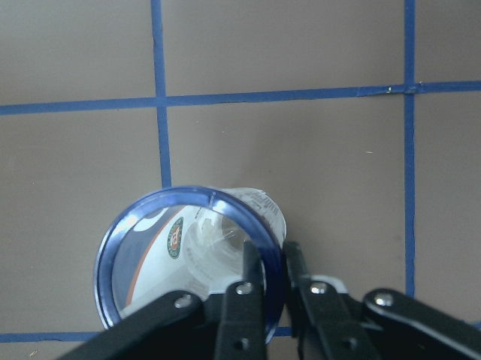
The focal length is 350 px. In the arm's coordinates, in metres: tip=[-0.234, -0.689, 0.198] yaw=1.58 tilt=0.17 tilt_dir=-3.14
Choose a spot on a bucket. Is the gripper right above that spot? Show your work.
Bucket: pixel (179, 238)
Where the gripper would land: (271, 263)
Offset right in the image ≈ -0.048 m
Offset up in the image ≈ 0.006 m
Image right, in the arm's axes = (cos(yaw), sin(yaw)) = (cos(1.58), sin(1.58)) = (-0.009, 1.000)
Image up, in the arm's axes = (-sin(yaw), cos(yaw)) = (-1.000, -0.009)
Move = offset right × image right + offset up × image up = -0.048 × (-0.009, 1.000) + 0.006 × (-1.000, -0.009) = (-0.006, -0.048) m
Goal = tip + move = (-0.234, -0.689) + (-0.006, -0.048) = (-0.240, -0.737) m
Length of the move = √((-0.006)² + (-0.048)²) = 0.048 m
Lined up (within 0.02 m)? 0.048 ≥ 0.02, so no
